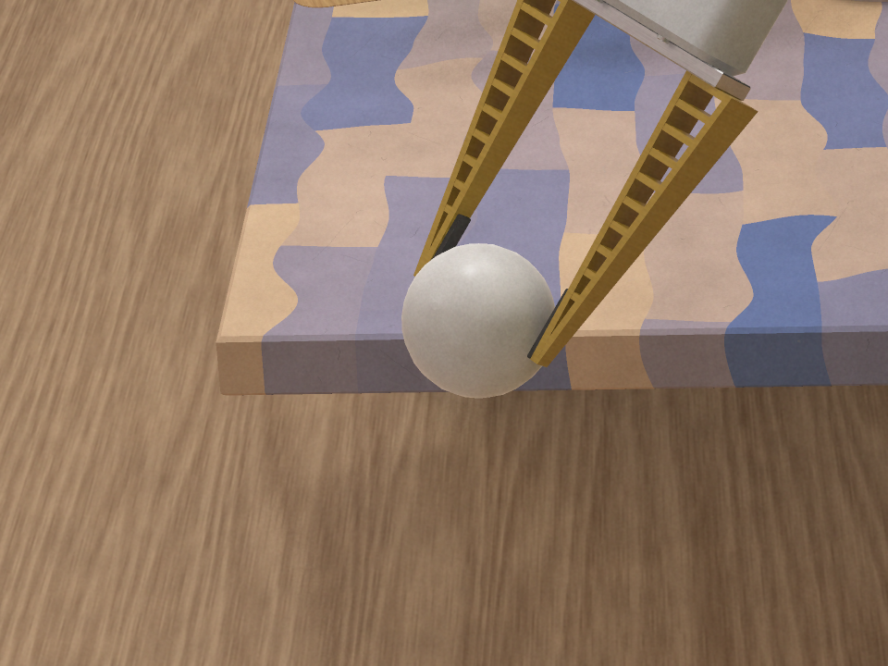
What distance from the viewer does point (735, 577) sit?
7.766 feet

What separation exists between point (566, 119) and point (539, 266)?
0.157 metres

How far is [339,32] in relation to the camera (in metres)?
1.626

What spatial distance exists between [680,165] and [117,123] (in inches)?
83.64

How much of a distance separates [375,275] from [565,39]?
271mm

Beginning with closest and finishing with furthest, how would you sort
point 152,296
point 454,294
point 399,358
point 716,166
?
1. point 454,294
2. point 399,358
3. point 716,166
4. point 152,296

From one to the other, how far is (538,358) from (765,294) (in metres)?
0.263

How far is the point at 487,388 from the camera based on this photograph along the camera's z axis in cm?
111.6

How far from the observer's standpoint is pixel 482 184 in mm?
1141

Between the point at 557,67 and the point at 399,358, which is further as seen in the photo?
the point at 399,358

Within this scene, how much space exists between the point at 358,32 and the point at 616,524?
893mm

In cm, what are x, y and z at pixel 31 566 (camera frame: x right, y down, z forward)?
(-32.4, 18.4, 242.6)

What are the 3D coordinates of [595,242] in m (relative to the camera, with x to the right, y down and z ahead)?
(0.054, -0.032, 1.100)

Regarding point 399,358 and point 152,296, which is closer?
point 399,358

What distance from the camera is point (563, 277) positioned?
1.370 m

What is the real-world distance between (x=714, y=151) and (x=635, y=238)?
4.1 centimetres

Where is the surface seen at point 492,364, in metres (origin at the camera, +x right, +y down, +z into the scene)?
(0.017, 0.011, 1.107)

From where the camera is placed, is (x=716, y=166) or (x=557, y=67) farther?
(x=716, y=166)

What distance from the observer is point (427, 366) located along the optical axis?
43.96 inches

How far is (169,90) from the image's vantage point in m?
3.228

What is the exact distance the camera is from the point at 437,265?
1117mm

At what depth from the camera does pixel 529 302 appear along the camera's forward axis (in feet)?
3.638

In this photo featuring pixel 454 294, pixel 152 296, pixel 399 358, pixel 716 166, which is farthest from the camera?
pixel 152 296
